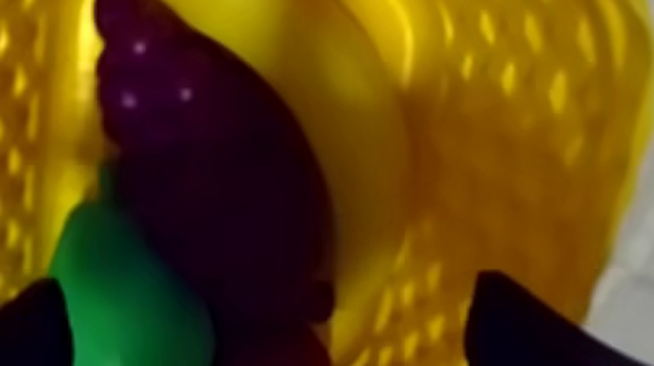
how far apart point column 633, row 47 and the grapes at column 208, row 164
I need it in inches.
4.7 inches
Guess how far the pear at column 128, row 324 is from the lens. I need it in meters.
0.182 meters
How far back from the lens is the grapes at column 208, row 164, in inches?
7.1 inches
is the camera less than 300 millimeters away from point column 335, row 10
yes
